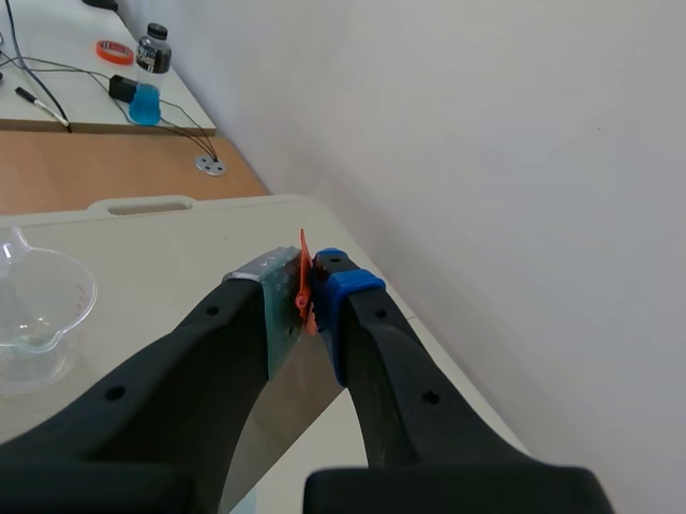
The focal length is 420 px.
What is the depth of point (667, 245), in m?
0.492
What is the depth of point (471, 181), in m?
0.651
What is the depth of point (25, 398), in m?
0.322
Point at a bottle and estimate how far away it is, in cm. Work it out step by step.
Pixel: (153, 53)
Opposite edges: (145, 125), (157, 24)
Size in the image = sqrt((157 - 145)^2 + (125 - 24)^2) = 102 px
Physical size: about 22.7 cm
Depth = focal length * physical size / size in the image = 420 * 22.7 / 102 = 93.5 cm
